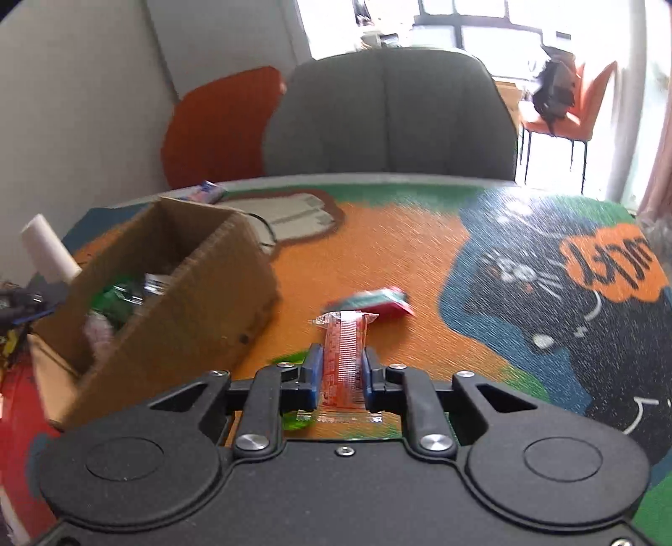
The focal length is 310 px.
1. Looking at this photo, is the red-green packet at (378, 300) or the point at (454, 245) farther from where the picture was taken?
the point at (454, 245)
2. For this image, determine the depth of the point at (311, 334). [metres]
0.250 m
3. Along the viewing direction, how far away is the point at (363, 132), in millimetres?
544 mm
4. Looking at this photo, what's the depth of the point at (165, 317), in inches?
6.7 in
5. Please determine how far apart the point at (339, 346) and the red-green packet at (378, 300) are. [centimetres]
11.7 cm
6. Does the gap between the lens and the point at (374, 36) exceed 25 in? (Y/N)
Y
